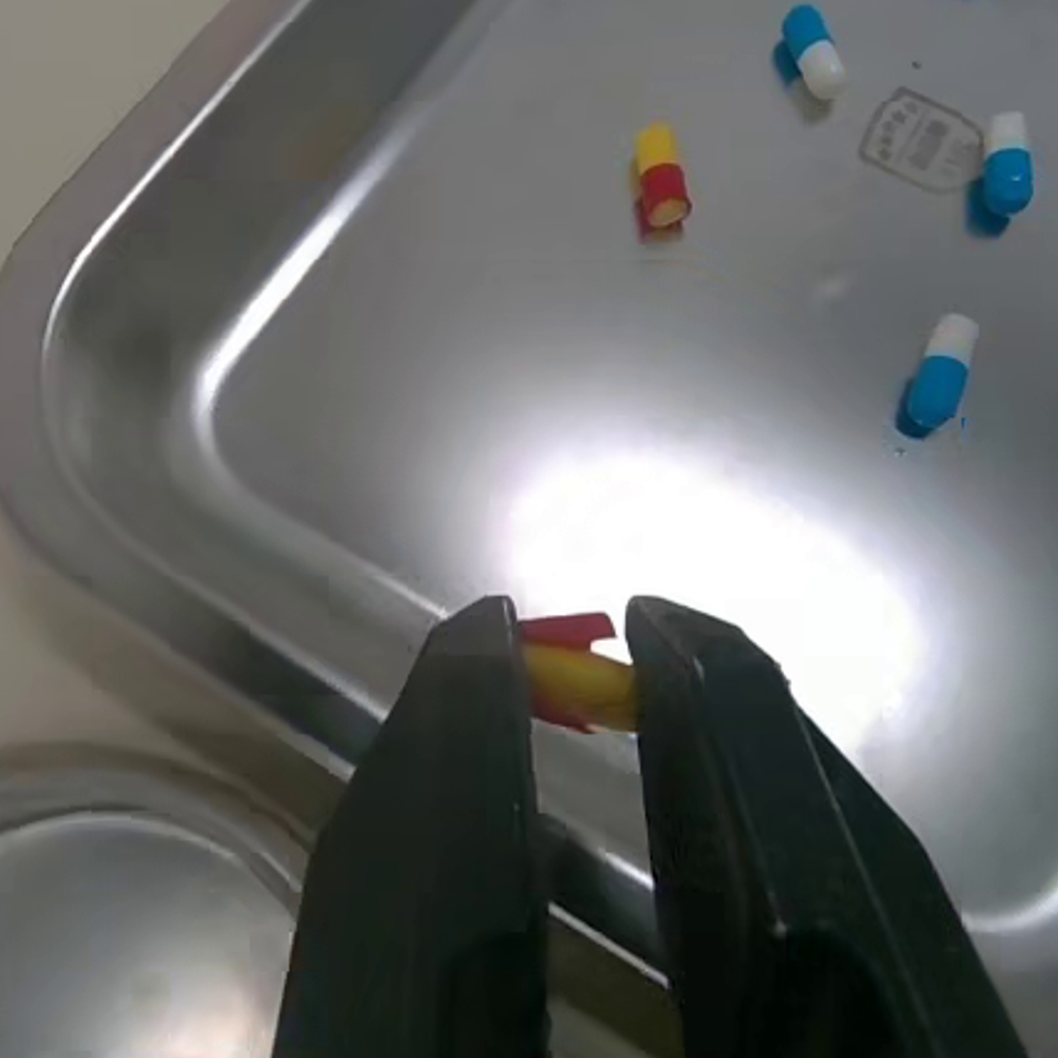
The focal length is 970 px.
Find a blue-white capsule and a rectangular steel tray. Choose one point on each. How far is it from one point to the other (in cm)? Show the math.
Blue-white capsule: pixel (809, 40), depth ≈ 18.1 cm
Rectangular steel tray: pixel (342, 362), depth ≈ 17.3 cm
Difference in the image plane ≈ 10.6 cm
Depth difference = 18.1 - 17.3 = 0.8 cm
Straight-line distance = √(difference in the image plane² + depth difference²) = √(10.6² + 0.8²) = 10.6 cm
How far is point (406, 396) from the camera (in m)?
0.171
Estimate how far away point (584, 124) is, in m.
0.191
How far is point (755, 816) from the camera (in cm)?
6.6
